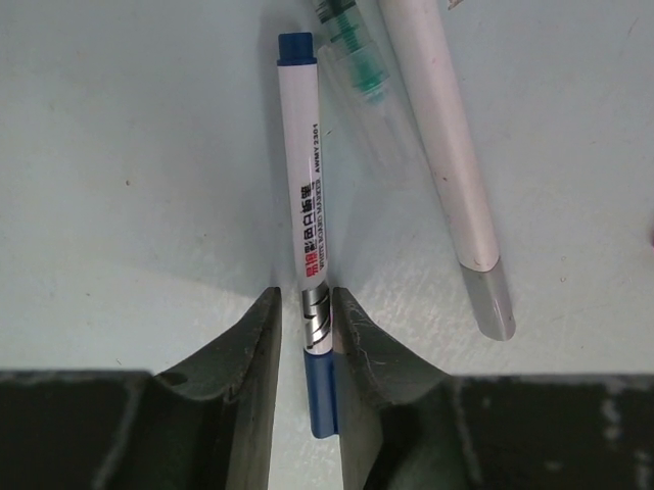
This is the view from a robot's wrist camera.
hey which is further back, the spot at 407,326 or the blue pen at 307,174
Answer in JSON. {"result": "spot at 407,326"}
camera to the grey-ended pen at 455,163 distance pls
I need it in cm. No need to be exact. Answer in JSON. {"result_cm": 12}
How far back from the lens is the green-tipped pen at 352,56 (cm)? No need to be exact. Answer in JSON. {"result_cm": 11}
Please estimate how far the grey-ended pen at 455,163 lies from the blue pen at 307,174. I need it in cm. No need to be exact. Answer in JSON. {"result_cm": 4}
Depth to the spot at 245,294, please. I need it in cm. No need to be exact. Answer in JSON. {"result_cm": 15}
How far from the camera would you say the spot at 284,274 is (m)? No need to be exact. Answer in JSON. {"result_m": 0.15}
